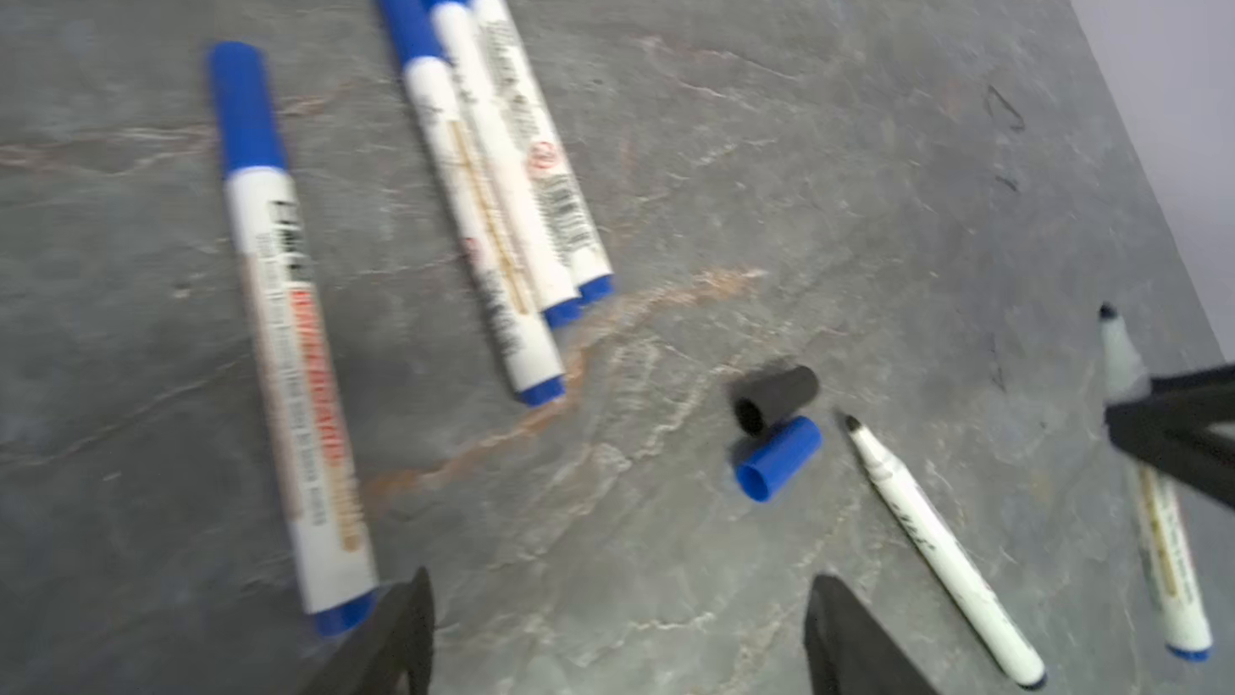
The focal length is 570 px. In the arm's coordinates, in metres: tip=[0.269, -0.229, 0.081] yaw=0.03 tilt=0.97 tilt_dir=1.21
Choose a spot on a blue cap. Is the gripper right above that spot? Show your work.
Blue cap: pixel (779, 460)
Spot straight below the gripper: (473, 597)
Offset right in the image ≈ 0.098 m
Offset up in the image ≈ 0.036 m
Image right, in the arm's axes = (cos(yaw), sin(yaw)) = (cos(0.03), sin(0.03)) = (1.000, 0.030)
Image up, in the arm's axes = (-sin(yaw), cos(yaw)) = (-0.030, 1.000)
Move = offset right × image right + offset up × image up = 0.098 × (1.000, 0.030) + 0.036 × (-0.030, 1.000) = (0.097, 0.039) m
Target = tip + move = (0.269, -0.229) + (0.097, 0.039) = (0.366, -0.190) m
Length of the move = √(0.097² + 0.039²) = 0.105 m
Lined up (within 0.02 m)? 0.105 ≥ 0.02, so no
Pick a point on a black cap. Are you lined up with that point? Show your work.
Black cap: pixel (775, 397)
Spot straight below the gripper: (473, 597)
Offset right in the image ≈ 0.100 m
Offset up in the image ≈ 0.056 m
Image right, in the arm's axes = (cos(yaw), sin(yaw)) = (cos(0.03), sin(0.03)) = (1.000, 0.030)
Image up, in the arm's axes = (-sin(yaw), cos(yaw)) = (-0.030, 1.000)
Move = offset right × image right + offset up × image up = 0.100 × (1.000, 0.030) + 0.056 × (-0.030, 1.000) = (0.098, 0.059) m
Target = tip + move = (0.269, -0.229) + (0.098, 0.059) = (0.367, -0.170) m
Length of the move = √(0.098² + 0.059²) = 0.114 m
Lined up (within 0.02 m)? 0.114 ≥ 0.02, so no
